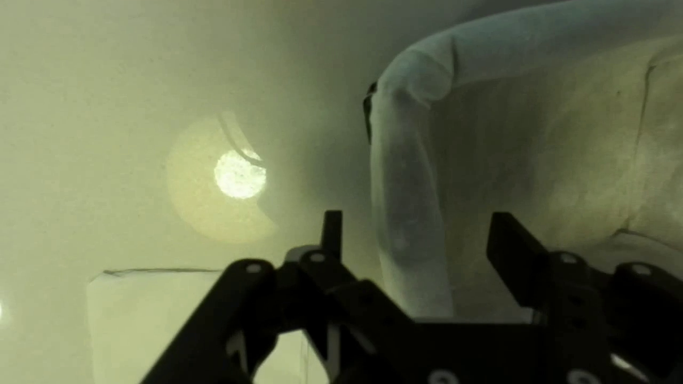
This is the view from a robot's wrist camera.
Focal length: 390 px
Next, the distance between the surface at 108,45 and the surface at 324,159.
[A] 7.0cm
[B] 11.9cm

B

What distance is the surface at 112,214 from the camera at?
[A] 20.9cm
[B] 36.0cm

A

Let me know the depth of the surface at 334,260.
[A] 6.1cm
[B] 12.1cm
[C] 3.0cm
[D] 1.5cm

B

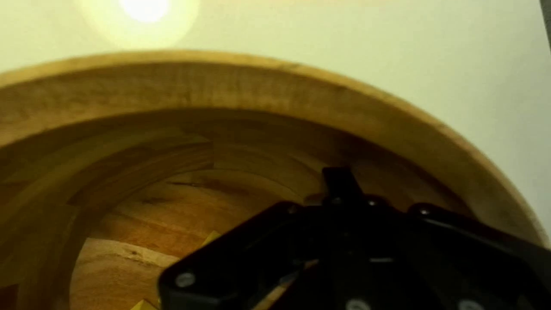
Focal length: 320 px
Next, the distance between the surface at 129,42 and the surface at 531,98.
[A] 15.3cm
[B] 7.4cm
[C] 31.9cm

C

What distance is the surface at 455,81 from the camera at?
[A] 2.7cm
[B] 12.0cm
[C] 25.3cm
[D] 5.7cm

C

Let me know the depth of the surface at 129,42.
[A] 9.8cm
[B] 20.8cm

B

